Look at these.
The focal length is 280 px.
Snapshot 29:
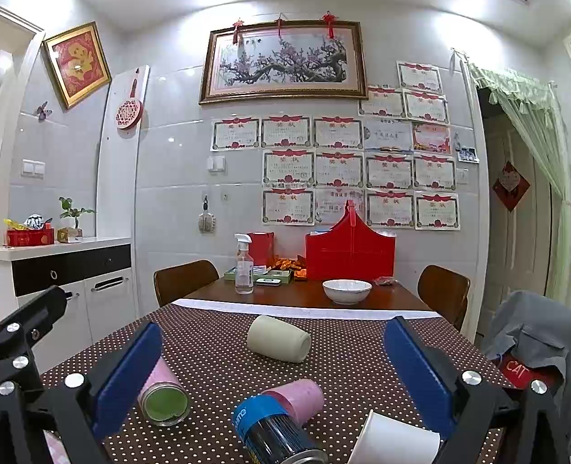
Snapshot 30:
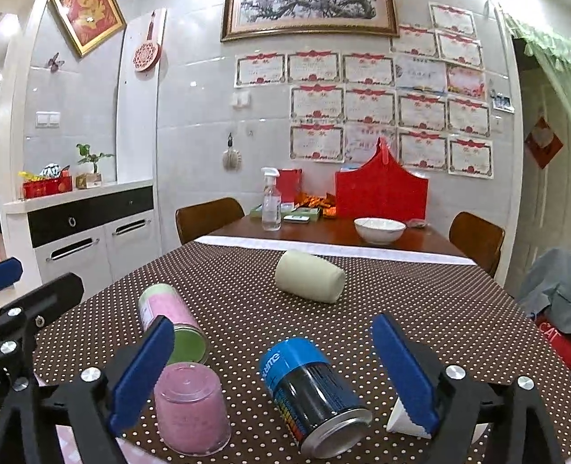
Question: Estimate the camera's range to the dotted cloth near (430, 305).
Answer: 45.3 cm

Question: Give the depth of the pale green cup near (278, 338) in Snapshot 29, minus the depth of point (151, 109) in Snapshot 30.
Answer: -99.9 cm

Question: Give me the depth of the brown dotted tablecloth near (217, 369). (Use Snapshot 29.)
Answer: 45.3 cm

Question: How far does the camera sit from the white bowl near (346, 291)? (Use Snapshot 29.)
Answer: 85.5 cm

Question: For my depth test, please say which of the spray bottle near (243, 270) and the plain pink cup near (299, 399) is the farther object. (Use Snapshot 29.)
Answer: the spray bottle

